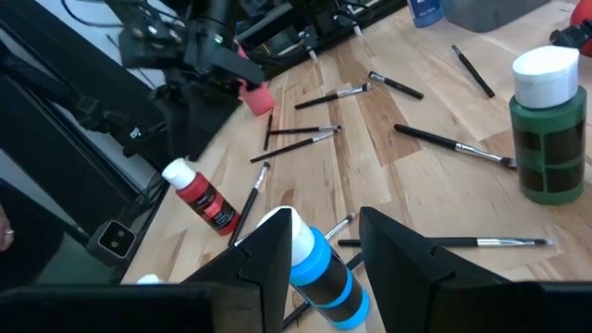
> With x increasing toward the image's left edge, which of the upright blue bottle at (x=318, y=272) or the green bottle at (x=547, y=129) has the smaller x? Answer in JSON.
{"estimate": "the green bottle"}
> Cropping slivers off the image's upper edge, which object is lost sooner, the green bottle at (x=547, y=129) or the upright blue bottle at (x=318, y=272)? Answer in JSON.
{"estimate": "the green bottle"}
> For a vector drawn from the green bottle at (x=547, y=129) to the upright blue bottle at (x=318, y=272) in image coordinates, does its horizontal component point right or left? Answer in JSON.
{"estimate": "left"}
